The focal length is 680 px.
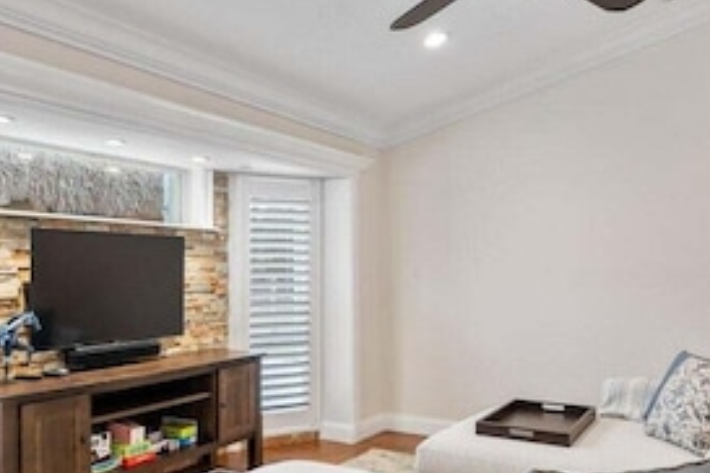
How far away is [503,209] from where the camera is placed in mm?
5129

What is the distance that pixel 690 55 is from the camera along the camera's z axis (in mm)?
4573

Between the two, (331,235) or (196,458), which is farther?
(331,235)

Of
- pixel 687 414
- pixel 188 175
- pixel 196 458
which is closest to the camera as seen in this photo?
pixel 687 414

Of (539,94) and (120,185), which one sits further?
(539,94)

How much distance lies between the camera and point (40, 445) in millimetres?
2873

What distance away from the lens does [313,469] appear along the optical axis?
2.68 m

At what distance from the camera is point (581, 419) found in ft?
11.6

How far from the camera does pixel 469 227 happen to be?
207 inches

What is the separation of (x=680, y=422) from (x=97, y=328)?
2.96m

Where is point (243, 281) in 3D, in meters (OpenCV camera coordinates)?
(-0.85, 0.35, 4.91)

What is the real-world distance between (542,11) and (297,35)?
141 centimetres

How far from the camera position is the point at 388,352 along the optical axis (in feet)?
18.3

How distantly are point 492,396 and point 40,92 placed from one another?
3735 millimetres

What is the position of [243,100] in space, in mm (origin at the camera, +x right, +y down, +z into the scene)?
(-701, -809, 4129)

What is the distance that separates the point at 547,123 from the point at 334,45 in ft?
5.95

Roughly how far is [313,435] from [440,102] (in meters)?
2.72

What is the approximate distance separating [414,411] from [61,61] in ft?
12.3

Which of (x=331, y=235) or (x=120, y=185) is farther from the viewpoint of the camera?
(x=331, y=235)

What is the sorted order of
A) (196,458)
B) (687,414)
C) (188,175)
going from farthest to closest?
(188,175)
(196,458)
(687,414)

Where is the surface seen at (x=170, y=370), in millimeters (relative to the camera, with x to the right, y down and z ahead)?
(-1044, 755, 3638)

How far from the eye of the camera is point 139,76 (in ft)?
11.2

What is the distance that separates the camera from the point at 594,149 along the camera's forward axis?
4813 mm
